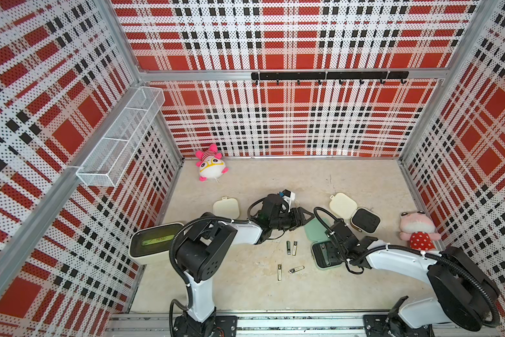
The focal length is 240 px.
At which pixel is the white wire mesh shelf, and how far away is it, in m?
(105, 164), 0.698 m
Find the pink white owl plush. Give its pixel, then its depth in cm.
(211, 164), 110.4 cm
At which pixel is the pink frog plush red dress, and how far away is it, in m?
(417, 228), 0.919 m
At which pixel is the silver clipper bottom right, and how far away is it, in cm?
(295, 269), 86.5 cm
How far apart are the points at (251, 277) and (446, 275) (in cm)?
61.5
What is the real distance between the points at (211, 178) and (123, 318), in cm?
60.2
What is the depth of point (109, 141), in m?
0.734
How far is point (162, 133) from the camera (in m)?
1.087
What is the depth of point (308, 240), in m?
0.939
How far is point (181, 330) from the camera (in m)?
0.745
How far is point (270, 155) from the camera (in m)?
1.295
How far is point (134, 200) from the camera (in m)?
0.910
